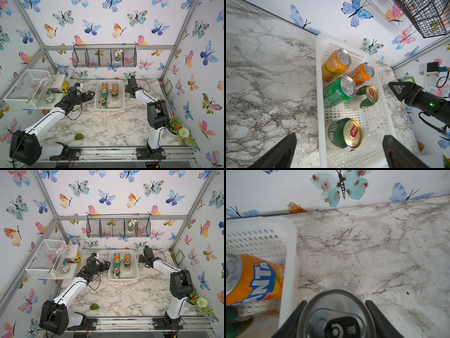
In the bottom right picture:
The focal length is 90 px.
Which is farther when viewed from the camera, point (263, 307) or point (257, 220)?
point (263, 307)

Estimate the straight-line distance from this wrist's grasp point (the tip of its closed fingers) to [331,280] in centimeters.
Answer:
12.7

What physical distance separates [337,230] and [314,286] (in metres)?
0.151

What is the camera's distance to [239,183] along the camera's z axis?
22.4 centimetres

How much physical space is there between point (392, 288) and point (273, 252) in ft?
0.911

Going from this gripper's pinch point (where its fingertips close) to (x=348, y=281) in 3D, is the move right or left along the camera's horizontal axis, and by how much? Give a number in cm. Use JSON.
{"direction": "right", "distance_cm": 2.7}

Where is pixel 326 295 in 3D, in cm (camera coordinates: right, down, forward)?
(-0.9, 3.2, 7.8)

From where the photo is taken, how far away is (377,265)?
0.751ft

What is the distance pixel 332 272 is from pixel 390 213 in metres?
0.227

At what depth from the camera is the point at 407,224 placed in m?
0.262

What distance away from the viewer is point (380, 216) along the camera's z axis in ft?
0.898

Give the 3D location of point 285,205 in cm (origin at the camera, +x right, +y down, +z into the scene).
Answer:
(-16.0, -13.7, 28.1)

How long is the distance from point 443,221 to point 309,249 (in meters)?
0.364

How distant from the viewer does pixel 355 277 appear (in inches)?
8.71

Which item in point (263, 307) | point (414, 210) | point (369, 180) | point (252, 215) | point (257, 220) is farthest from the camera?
point (252, 215)

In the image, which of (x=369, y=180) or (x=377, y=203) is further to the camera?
(x=377, y=203)

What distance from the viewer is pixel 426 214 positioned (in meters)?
0.270

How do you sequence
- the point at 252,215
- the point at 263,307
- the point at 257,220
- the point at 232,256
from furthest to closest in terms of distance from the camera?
the point at 252,215, the point at 263,307, the point at 257,220, the point at 232,256

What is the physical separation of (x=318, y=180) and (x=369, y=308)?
271 millimetres

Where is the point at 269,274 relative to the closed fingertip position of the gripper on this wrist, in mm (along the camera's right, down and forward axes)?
(-103, -21, 46)

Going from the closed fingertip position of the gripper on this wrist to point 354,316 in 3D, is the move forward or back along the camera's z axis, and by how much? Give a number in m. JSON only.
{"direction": "back", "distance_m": 0.024}

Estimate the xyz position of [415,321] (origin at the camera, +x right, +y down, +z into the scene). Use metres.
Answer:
(0.152, 0.123, 0.191)

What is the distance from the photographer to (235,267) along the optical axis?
110mm

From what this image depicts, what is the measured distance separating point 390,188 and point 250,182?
0.364 m

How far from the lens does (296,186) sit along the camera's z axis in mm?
239

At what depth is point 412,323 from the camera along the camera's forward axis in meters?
0.190

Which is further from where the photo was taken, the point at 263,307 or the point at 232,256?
the point at 263,307
